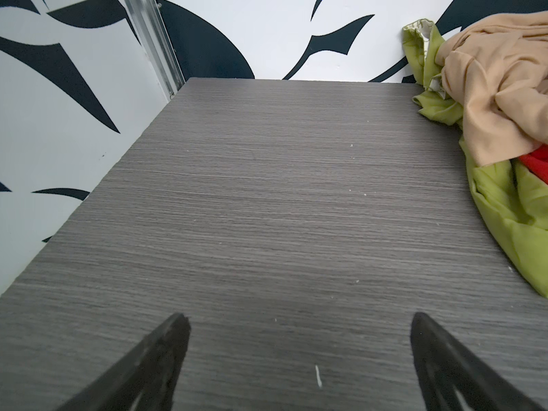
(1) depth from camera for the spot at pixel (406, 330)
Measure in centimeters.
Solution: Around 14.5 centimeters.
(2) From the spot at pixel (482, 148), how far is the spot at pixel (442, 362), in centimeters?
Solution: Around 19.1 centimeters.
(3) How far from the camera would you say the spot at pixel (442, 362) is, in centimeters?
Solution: Around 7.0 centimeters.
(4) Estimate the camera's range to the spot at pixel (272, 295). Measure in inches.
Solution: Around 6.7 inches.
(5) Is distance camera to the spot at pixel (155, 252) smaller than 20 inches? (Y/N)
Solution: Y.
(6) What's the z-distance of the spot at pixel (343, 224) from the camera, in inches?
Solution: Around 7.9 inches.
